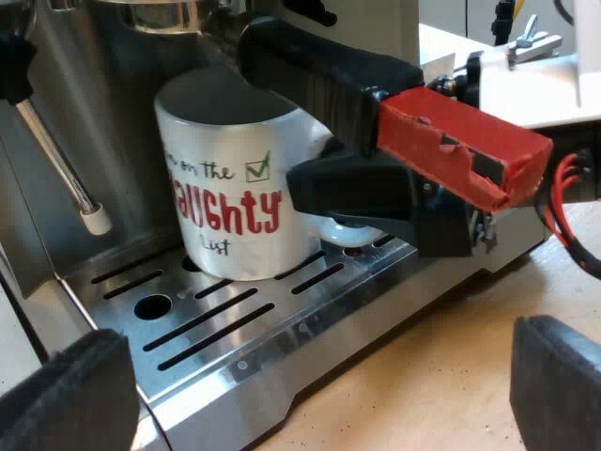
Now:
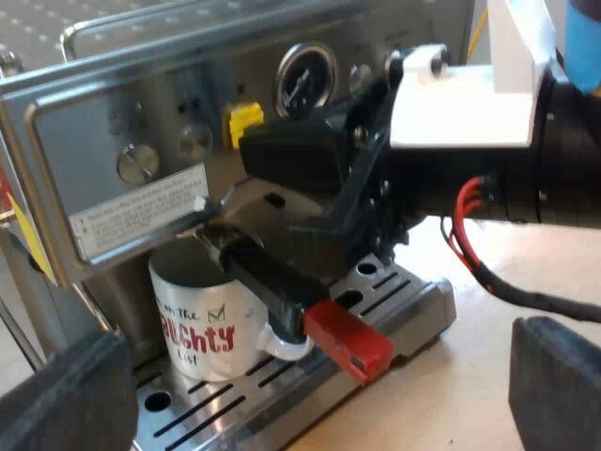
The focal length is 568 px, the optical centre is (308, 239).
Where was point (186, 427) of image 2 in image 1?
[190, 340]
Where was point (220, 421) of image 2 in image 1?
[238, 333]
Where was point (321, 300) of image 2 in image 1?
[410, 87]
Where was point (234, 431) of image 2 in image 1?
[257, 347]
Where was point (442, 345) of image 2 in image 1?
[535, 266]
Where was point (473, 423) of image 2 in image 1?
hidden
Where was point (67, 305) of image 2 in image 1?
[27, 164]
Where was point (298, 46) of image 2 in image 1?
out of view
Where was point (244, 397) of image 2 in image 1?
[273, 305]
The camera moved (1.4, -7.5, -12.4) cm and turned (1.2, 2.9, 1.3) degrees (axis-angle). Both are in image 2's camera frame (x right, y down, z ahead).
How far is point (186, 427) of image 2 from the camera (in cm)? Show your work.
Match in image 1: (190, 340)
Lens distortion: small
Without the rotation = (190, 340) rotated by (-1.2, -2.9, -1.3) degrees = (162, 357)
Disparity in y = 357 - 427 = -70 px
Pixels from centre = 357 - 239 = 118 px
Depth = (focal length * move down - pixels from centre * move ahead) / disparity = (568 * (-7.5) - 118 * (-12.4)) / (-70) = (-4260 - (-1463.2)) / (-70) = -2796.8 / (-70) = 40.0 cm
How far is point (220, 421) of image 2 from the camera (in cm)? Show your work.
Match in image 1: (238, 333)
Lens distortion: small
Without the rotation = (238, 333) rotated by (-1.2, -2.9, -1.3) degrees = (211, 348)
Disparity in y = 348 - 421 = -73 px
Pixels from centre = 348 - 239 = 109 px
Depth = (focal length * move down - pixels from centre * move ahead) / disparity = (568 * (-7.5) - 109 * (-12.4)) / (-73) = (-4260 - (-1351.6)) / (-73) = -2908.4 / (-73) = 39.8 cm
